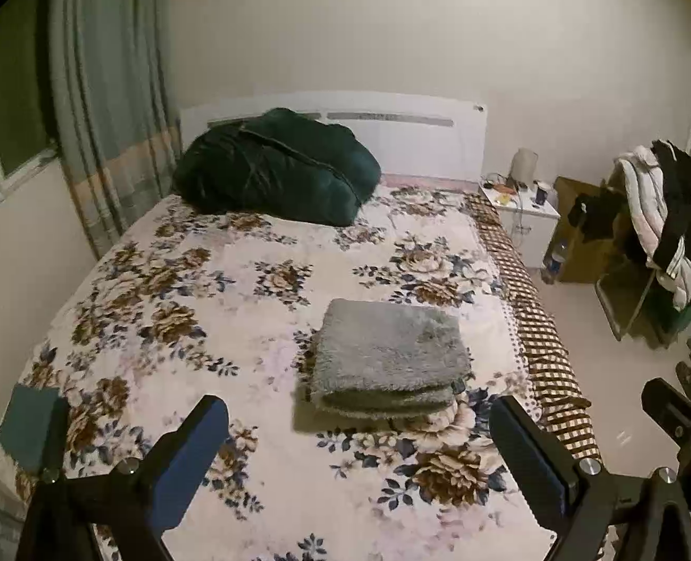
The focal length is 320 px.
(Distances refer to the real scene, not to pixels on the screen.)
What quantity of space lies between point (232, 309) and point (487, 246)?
3.031ft

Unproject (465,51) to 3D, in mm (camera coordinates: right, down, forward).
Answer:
(614, -1223, 1288)

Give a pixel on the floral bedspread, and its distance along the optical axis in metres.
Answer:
(227, 325), 0.827 metres

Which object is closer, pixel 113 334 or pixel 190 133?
pixel 113 334

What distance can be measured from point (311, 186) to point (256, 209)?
25.2 cm

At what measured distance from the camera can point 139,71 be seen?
46.68 inches

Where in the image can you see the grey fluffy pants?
(390,356)

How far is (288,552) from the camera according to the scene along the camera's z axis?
0.42 meters

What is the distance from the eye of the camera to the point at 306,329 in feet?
2.70

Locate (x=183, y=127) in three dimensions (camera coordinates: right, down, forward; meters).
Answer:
(-1.004, -0.966, 1.660)

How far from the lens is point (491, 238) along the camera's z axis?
46.70 inches

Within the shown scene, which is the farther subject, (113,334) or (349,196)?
(349,196)

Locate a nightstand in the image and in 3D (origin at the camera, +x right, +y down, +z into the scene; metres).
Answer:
(524, 209), at (0.938, -0.387, 1.484)

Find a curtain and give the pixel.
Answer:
(102, 121)

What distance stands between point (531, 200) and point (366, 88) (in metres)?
1.09

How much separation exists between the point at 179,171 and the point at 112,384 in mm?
1235

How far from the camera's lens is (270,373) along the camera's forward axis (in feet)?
2.36

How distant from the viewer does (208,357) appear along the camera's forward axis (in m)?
0.75

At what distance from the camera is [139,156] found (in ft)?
4.69

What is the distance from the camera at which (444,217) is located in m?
1.30

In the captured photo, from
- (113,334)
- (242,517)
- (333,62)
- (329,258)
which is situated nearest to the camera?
(242,517)
